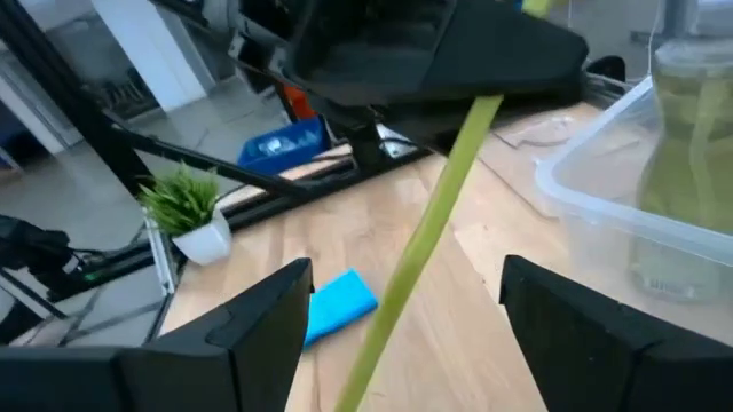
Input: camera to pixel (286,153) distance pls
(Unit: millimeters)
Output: I'd say 2174 millimeters.
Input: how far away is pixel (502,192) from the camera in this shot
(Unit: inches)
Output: 19.4 inches.
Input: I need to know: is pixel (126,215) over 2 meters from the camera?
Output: Yes.
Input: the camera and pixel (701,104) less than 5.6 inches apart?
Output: No.
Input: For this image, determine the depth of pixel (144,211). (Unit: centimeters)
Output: I'd estimate 58.0 centimeters.
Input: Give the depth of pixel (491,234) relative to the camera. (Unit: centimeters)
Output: The camera is 43.9 centimeters from pixel (491,234).
